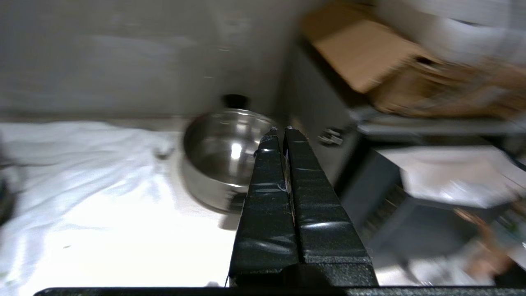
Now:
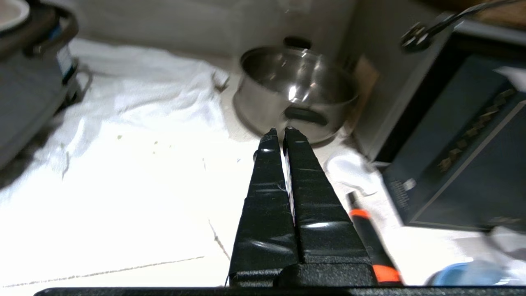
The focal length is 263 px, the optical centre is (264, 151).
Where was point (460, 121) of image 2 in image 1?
[373, 199]
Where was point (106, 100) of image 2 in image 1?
[47, 204]
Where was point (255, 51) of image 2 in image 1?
[196, 122]
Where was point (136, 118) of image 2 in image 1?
[82, 217]
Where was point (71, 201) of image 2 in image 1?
out of view
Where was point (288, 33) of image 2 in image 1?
[225, 91]
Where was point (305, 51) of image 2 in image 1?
[244, 111]
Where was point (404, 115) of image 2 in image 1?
[332, 186]
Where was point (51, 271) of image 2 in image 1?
out of view
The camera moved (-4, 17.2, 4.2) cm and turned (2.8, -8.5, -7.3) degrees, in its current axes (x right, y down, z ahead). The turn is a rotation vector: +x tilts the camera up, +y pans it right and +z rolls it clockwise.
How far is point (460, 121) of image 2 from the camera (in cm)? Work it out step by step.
Match in image 1: (373, 199)
Lens distortion: small
With the camera's turn undone = (373, 199) rotated by (-2.8, 8.5, 7.3) degrees = (415, 234)
Shift in y = 234 - 121 = 113 px
Pixels from centre = 234 - 151 = 83 px
Depth = (focal length * move down - pixels from centre * move ahead) / shift = (263 * 17.2 - 83 * 4.2) / 113 = (4523.6 - 348.6) / 113 = 4175 / 113 = 36.9 cm
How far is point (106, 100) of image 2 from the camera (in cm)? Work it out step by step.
Match in image 1: (47, 204)
Lens distortion: small
With the camera's turn undone = (47, 204) rotated by (-2.8, 8.5, 7.3) degrees = (99, 188)
Shift in y = 188 - 100 = 88 px
Pixels from centre = 188 - 151 = 37 px
Depth = (focal length * move down - pixels from centre * move ahead) / shift = (263 * 17.2 - 37 * 4.2) / 88 = (4523.6 - 155.4) / 88 = 4368.2 / 88 = 49.6 cm
